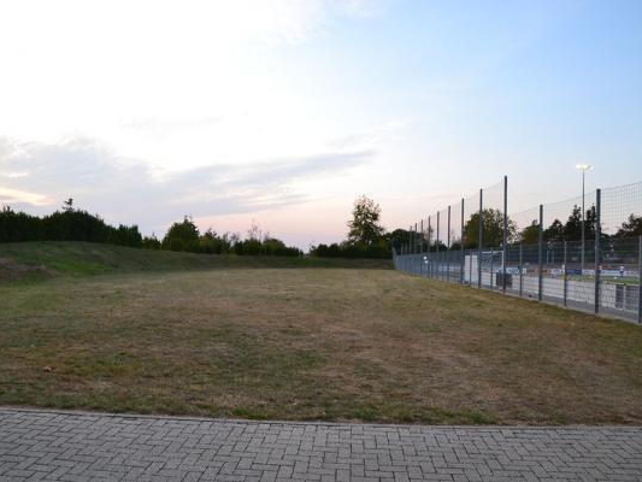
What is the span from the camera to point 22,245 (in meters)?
36.9

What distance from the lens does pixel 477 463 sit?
3.99 m

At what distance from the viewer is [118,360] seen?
740 centimetres

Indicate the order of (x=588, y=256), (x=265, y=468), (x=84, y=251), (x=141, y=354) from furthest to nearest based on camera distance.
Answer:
(x=84, y=251) → (x=588, y=256) → (x=141, y=354) → (x=265, y=468)

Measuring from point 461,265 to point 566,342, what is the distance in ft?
58.5

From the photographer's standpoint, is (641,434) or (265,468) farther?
(641,434)

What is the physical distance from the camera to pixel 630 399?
5851 millimetres

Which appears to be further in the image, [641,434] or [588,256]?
[588,256]

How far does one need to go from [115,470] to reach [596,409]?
422cm

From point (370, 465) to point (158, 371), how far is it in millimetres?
3645

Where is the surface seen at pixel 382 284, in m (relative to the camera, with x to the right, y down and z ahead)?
(2.93, 2.10, 28.17)

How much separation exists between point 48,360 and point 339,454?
4.70m

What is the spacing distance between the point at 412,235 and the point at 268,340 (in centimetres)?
3957

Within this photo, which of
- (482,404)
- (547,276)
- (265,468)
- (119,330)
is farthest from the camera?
(547,276)

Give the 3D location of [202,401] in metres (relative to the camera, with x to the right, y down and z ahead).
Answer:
(-1.11, 1.51, 5.53)

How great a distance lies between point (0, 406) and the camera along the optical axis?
17.0 feet

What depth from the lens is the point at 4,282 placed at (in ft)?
74.5

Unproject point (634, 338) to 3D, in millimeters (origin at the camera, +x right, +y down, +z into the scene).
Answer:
(5357, 1660, 10107)

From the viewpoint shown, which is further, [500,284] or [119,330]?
[500,284]

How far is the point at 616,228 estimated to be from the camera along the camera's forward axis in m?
12.5

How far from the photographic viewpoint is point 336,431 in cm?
463

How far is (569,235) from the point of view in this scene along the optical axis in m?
15.6

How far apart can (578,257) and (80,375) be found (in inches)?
469
